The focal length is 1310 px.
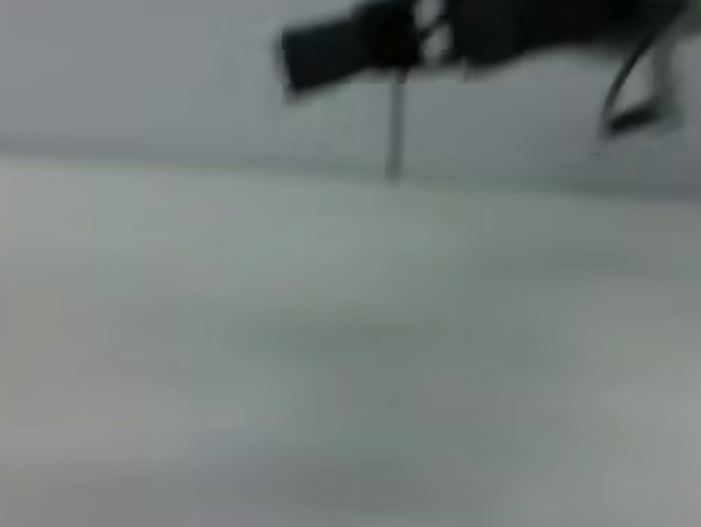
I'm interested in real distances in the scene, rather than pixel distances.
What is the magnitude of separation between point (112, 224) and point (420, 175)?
0.202 metres

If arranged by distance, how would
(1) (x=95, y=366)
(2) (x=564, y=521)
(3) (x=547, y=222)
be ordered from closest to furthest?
(2) (x=564, y=521), (1) (x=95, y=366), (3) (x=547, y=222)

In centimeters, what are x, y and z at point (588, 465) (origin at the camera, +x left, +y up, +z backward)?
(-9.3, -8.0, -52.5)

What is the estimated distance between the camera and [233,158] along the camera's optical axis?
86.0cm

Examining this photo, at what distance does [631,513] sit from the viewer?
1.610ft

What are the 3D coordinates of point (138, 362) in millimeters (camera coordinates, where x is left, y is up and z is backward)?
(97, -46, -598)

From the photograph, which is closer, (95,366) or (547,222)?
(95,366)

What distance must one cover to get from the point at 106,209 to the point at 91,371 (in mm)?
250

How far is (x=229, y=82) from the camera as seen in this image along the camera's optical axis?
84.3 cm

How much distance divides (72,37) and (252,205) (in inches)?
6.35

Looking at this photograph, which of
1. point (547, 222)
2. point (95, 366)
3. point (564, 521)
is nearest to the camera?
point (564, 521)

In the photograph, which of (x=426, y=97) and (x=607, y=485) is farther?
(x=426, y=97)

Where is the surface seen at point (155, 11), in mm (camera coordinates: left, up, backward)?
(125, 161, -833)

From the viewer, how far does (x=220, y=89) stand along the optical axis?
2.772 ft

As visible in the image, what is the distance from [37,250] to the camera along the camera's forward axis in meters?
0.739

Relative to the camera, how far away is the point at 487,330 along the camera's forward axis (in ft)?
2.150

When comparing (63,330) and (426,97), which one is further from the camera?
(426,97)

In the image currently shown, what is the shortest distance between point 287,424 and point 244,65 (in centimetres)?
35.5

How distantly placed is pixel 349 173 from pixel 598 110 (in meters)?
0.161

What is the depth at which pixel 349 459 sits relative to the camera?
51.8 centimetres

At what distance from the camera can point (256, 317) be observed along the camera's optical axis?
657 mm

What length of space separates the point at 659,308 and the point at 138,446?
0.306m

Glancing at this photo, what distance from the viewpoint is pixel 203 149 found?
860 mm
